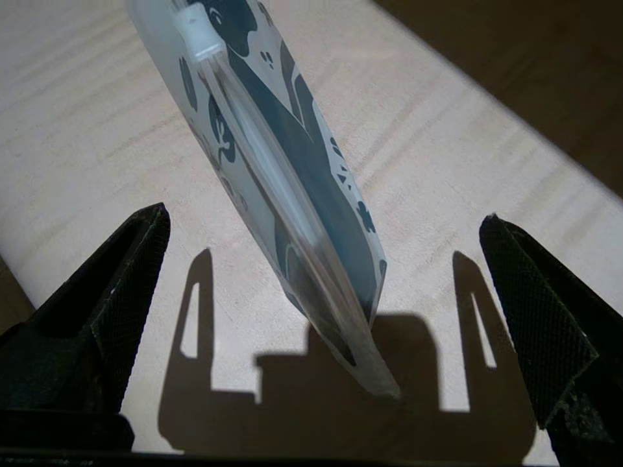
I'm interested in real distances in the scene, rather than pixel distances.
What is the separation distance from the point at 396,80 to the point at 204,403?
0.151m

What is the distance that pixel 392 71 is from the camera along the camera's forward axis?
0.184m

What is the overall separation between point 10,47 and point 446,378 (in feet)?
0.800

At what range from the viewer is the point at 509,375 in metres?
0.148

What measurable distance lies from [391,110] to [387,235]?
0.180 ft

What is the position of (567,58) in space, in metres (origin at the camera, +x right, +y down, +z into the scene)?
(0.109, -0.075, 0.183)

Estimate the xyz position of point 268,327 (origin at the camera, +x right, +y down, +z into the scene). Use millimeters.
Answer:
(-16, 35, 155)

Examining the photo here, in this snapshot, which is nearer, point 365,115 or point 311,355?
point 311,355

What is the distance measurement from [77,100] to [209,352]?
0.129m

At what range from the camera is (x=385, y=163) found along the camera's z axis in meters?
0.172

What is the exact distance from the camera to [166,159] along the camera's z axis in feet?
0.575

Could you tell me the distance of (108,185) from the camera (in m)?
0.173

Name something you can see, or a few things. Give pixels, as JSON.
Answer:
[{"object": "slider", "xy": [193, 29]}]

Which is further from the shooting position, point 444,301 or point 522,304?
point 444,301

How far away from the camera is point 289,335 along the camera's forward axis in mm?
154

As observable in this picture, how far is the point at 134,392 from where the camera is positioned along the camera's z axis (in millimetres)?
151

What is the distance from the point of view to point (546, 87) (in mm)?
179

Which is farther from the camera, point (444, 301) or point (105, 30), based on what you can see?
point (105, 30)
